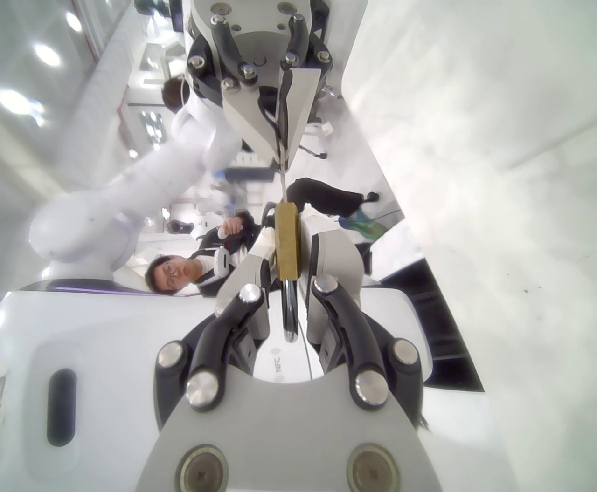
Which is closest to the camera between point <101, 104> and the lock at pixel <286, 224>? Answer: lock at pixel <286, 224>
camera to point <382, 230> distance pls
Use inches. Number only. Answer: 47.8
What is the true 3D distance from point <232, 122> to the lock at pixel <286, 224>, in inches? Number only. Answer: 2.8
